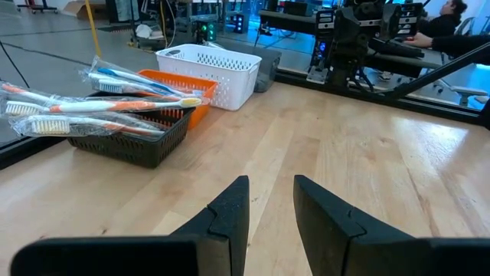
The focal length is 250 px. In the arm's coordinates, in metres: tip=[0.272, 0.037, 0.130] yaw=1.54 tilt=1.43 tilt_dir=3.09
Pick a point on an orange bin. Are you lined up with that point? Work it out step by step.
Orange bin: pixel (178, 80)
Where the gripper would land if lowered vertically: below the image
Gap right in the image ≈ -0.136 m
Gap up in the image ≈ 0.392 m
Image right, in the arm's axes = (cos(yaw), sin(yaw)) = (cos(1.54), sin(1.54)) = (0.031, 1.000)
Image up, in the arm's axes = (-sin(yaw), cos(yaw)) = (-1.000, 0.031)
Move = gap right · image right + gap up · image up = -0.136 · (0.031, 1.000) + 0.392 · (-1.000, 0.031) = (-0.396, -0.124) m
Target = tip + move = (0.272, 0.037) + (-0.396, -0.124) = (-0.124, -0.087) m
Distance to move = √((-0.396)² + (-0.124)²) = 0.415 m
Lined up (within 0.02 m)? 0.415 ≥ 0.02, so no
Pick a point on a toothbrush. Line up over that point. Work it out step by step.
Toothbrush: pixel (94, 106)
Where the gripper would land if lowered vertically: below the image
Gap right in the image ≈ -0.194 m
Gap up in the image ≈ 0.204 m
Image right, in the arm's axes = (cos(yaw), sin(yaw)) = (cos(1.54), sin(1.54)) = (0.031, 1.000)
Image up, in the arm's axes = (-sin(yaw), cos(yaw)) = (-1.000, 0.031)
Move = gap right · image right + gap up · image up = -0.194 · (0.031, 1.000) + 0.204 · (-1.000, 0.031) = (-0.210, -0.188) m
Target = tip + move = (0.272, 0.037) + (-0.210, -0.188) = (0.062, -0.151) m
Distance to move = √((-0.210)² + (-0.188)²) = 0.282 m
Lined up to begin with (within 0.02 m)? 0.282 ≥ 0.02, so no
